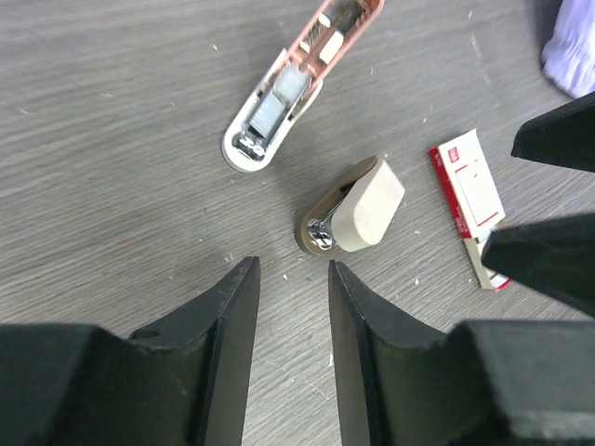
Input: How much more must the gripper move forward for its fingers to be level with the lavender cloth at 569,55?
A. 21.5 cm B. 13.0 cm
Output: A
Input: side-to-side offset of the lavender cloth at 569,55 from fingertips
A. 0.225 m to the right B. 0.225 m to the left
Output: A
